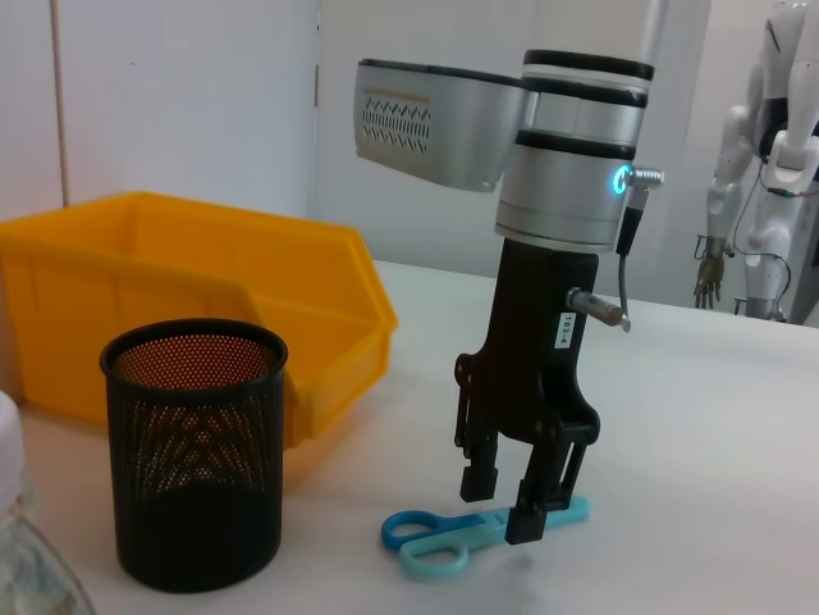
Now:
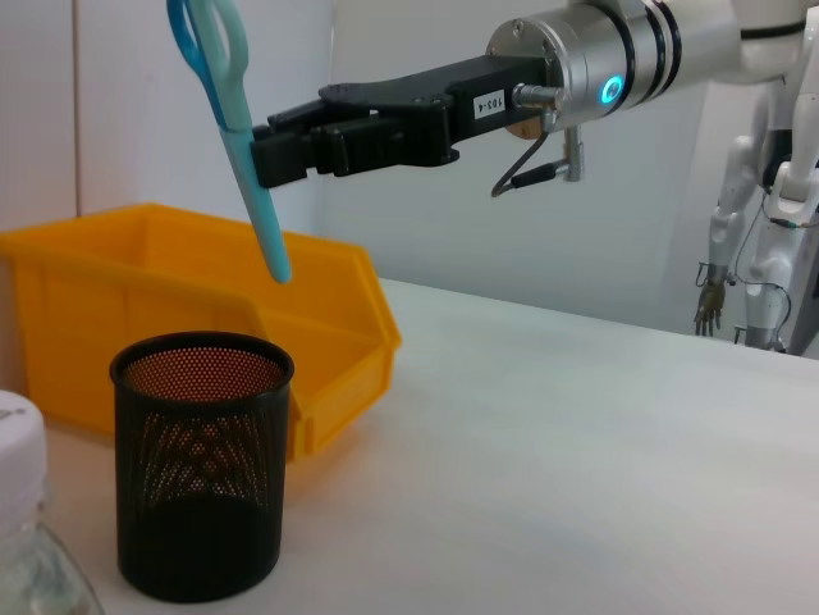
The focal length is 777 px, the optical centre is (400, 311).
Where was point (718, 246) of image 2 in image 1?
[716, 218]
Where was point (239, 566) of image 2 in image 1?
[240, 555]
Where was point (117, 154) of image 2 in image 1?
[102, 141]
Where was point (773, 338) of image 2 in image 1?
[773, 309]
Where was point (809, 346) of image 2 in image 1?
[810, 315]
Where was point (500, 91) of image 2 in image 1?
moved
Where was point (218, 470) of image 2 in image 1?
[214, 458]
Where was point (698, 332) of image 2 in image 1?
[698, 305]
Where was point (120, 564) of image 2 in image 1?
[119, 556]
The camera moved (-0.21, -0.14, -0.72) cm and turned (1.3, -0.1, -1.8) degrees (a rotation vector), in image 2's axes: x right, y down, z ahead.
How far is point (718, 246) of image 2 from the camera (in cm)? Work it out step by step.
Match in image 1: (716, 218)
Lens distortion: small
Without the rotation = (716, 218) rotated by (-1.3, 0.1, 1.8) degrees = (719, 246)
Parallax in x = 719 - 718 = 1 px, too small to triangulate
Estimated depth ≈ 213.9 cm
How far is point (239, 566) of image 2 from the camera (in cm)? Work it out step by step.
Match in image 1: (240, 555)
Lens distortion: small
Without the rotation = (240, 555) rotated by (-1.3, 0.1, 1.8) degrees = (232, 569)
Parallax in x = 232 - 239 = -7 px, too small to triangulate
Estimated depth ≈ 36.5 cm
